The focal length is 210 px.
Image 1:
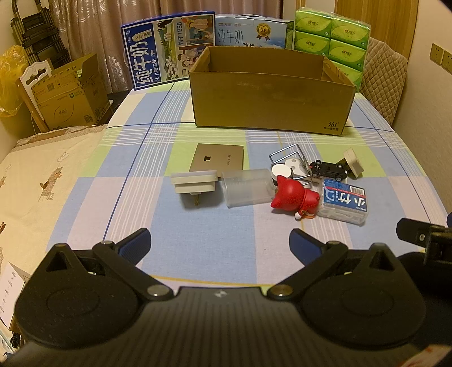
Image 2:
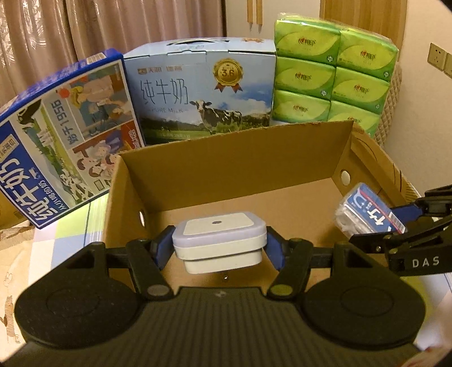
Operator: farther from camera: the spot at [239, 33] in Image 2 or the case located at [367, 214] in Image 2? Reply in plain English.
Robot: As for the spot at [239, 33] in Image 2 and the case located at [367, 214] in Image 2, the farther away is the spot at [239, 33] in Image 2.
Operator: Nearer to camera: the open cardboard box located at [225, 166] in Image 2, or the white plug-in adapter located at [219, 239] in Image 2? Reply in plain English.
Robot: Of the white plug-in adapter located at [219, 239] in Image 2 and the open cardboard box located at [225, 166] in Image 2, the one nearer the lens is the white plug-in adapter.
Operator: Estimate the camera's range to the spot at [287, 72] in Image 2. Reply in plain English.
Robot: The spot at [287, 72] in Image 2 sits 38.8 cm from the camera.
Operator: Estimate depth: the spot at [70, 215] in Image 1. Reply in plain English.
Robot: From where the picture was taken, the spot at [70, 215] in Image 1 is about 29.8 cm away.
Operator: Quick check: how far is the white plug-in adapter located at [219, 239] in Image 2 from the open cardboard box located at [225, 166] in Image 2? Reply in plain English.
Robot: As the crow flies, the white plug-in adapter located at [219, 239] in Image 2 to the open cardboard box located at [225, 166] in Image 2 is 16.8 cm.
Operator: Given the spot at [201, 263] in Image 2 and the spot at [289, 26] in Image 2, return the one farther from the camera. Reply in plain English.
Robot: Of the spot at [201, 263] in Image 2 and the spot at [289, 26] in Image 2, the one sitting further away is the spot at [289, 26] in Image 2.
